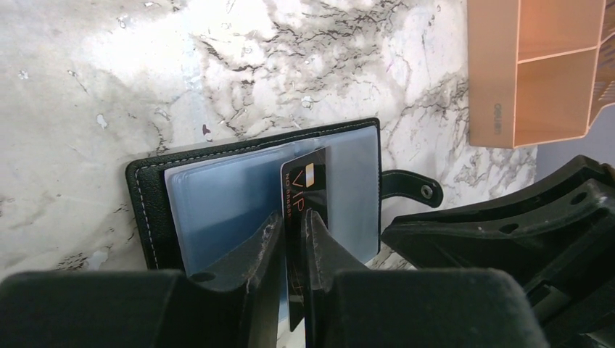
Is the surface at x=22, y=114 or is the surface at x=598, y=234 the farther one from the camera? the surface at x=598, y=234
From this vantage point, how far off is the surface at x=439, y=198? 8.2 in
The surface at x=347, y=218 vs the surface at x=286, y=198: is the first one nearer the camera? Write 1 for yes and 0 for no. 0
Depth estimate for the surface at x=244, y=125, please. 5.9 in
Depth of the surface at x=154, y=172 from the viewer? 4.7 in
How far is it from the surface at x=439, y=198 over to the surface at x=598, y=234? 3.3 in
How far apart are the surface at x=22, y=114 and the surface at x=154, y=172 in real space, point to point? 1.6 in
